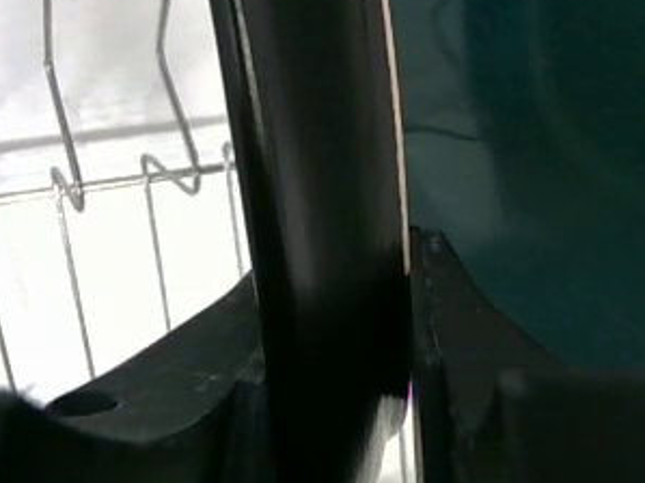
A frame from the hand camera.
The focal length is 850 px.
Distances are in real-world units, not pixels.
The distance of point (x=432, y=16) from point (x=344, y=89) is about 10.2 centimeters.
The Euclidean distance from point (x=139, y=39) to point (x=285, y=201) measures 25.6 centimeters.
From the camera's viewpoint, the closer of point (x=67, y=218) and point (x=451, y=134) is point (x=451, y=134).
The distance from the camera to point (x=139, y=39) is 31.9 centimeters.
